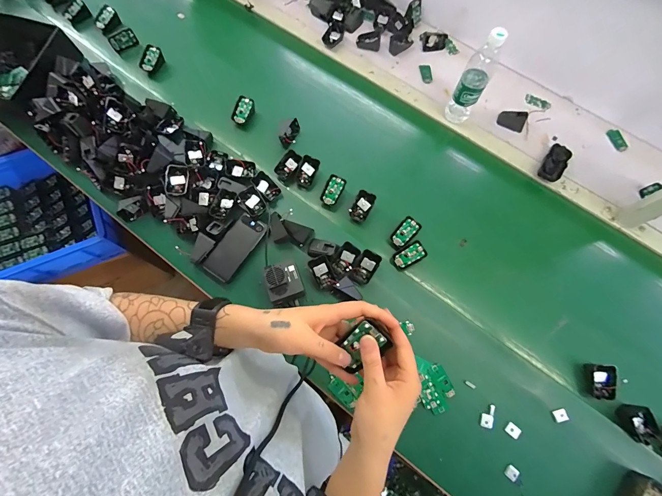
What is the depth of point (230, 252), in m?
0.69
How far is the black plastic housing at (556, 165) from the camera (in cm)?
79.3
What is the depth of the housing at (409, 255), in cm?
71.1
